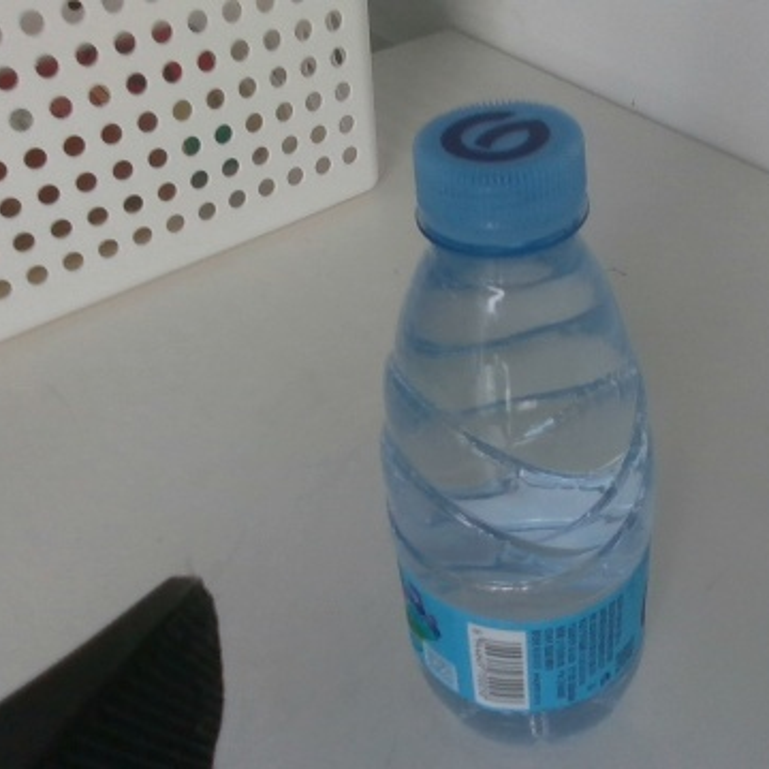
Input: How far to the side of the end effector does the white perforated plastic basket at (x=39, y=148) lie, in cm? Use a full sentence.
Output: Measured sideways from the fingers, the position of the white perforated plastic basket at (x=39, y=148) is 17.4 cm to the left.
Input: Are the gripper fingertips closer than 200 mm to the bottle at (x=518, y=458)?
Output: Yep
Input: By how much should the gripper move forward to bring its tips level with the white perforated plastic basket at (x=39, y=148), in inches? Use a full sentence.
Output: In the gripper's forward direction, the gap from the tips to the white perforated plastic basket at (x=39, y=148) measures 11.5 in.
